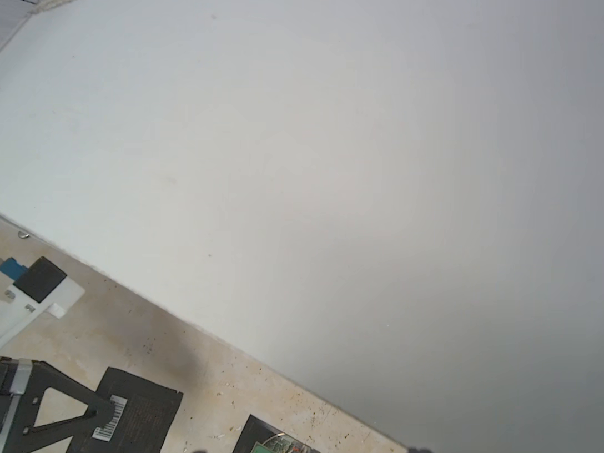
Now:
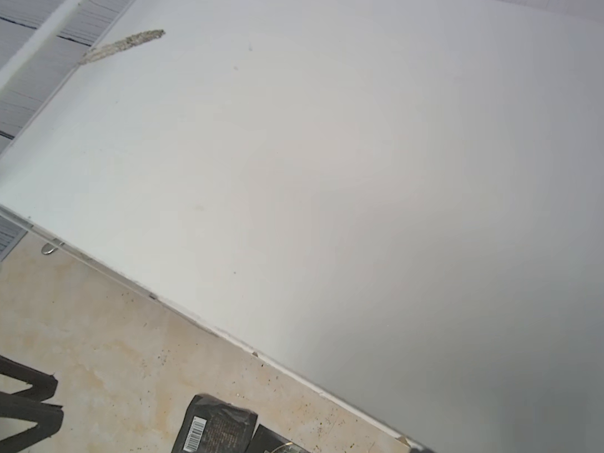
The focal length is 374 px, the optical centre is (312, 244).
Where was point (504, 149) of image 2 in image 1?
[528, 109]
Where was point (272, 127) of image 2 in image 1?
[255, 86]
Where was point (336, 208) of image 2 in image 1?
[329, 180]
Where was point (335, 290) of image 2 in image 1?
[328, 276]
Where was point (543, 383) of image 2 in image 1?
[579, 389]
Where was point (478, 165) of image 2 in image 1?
[498, 129]
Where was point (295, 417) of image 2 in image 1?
[287, 406]
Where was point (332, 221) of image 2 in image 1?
[325, 195]
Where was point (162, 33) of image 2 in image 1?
out of view
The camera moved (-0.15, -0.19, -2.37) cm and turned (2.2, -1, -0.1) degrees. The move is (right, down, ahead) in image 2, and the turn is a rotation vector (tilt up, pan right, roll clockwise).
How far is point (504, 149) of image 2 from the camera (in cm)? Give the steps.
In image 1: (528, 109)
Lens distortion: small, but non-square pixels can throw off triangulation
Estimated depth ≈ 15.5 cm
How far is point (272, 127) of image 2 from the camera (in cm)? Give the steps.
In image 1: (255, 86)
Lens distortion: small, but non-square pixels can throw off triangulation
Estimated depth ≈ 17.4 cm
